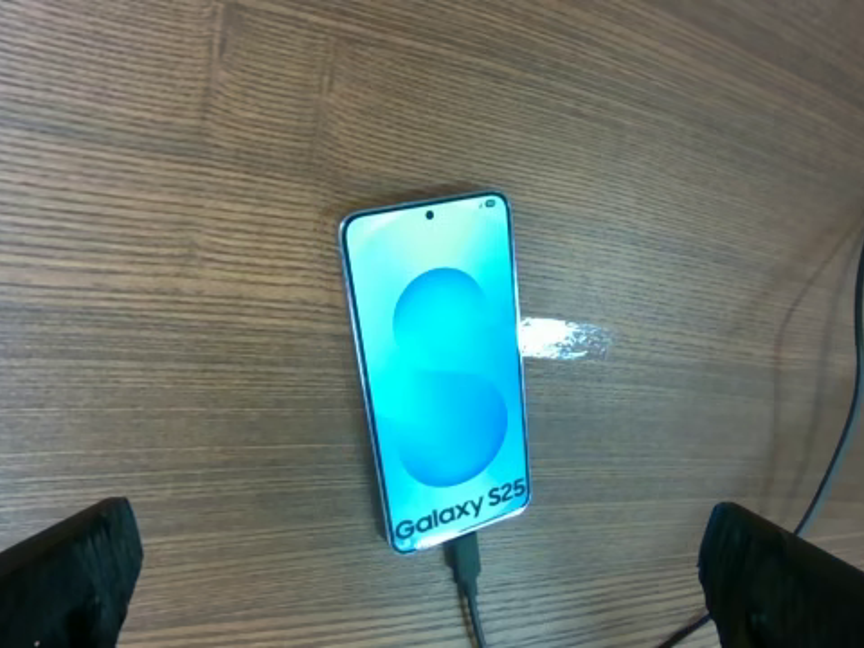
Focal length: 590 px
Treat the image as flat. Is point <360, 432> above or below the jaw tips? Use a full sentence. In the image, point <360, 432> is above the jaw tips.
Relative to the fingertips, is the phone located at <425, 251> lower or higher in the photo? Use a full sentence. The phone located at <425, 251> is higher in the photo.
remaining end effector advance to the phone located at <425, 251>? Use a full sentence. For the fingertips to be even with the phone located at <425, 251>, the arm must advance 0.140 m.
